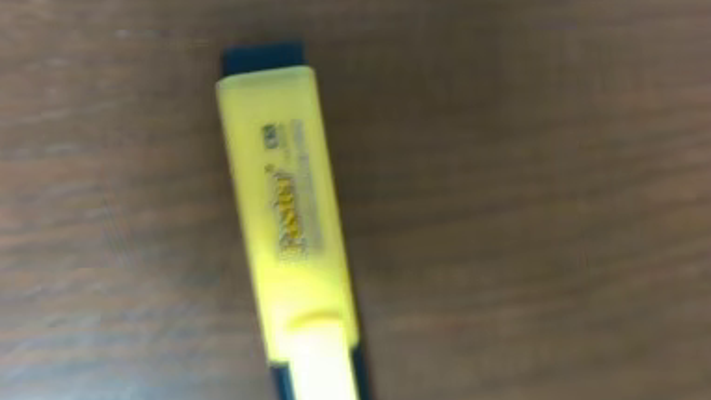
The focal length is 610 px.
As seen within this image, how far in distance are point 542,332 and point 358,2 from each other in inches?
4.36

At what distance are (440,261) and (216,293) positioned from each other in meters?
0.06

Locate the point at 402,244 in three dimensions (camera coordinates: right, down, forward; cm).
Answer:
(1.4, 1.3, 17.4)

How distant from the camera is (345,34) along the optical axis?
0.17 metres

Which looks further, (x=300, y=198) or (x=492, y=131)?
(x=492, y=131)

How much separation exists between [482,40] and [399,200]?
54mm

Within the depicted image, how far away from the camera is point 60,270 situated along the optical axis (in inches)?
6.13

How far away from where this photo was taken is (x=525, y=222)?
18.2 cm

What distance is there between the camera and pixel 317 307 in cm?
15.4

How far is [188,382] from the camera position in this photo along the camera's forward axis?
0.16m

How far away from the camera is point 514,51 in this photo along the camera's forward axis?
0.605 ft

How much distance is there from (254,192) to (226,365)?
5.0 cm

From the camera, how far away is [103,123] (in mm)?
160

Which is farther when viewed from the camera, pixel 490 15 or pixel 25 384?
pixel 490 15

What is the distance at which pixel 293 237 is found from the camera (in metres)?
0.15

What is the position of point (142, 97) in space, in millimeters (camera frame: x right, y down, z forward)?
(-57, -27, 162)

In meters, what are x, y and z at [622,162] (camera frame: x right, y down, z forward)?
(0.082, -0.011, 0.190)

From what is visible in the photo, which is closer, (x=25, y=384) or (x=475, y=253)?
(x=25, y=384)

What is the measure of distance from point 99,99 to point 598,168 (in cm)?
14.6

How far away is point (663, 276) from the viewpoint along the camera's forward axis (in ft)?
0.62

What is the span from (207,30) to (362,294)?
8.5 centimetres
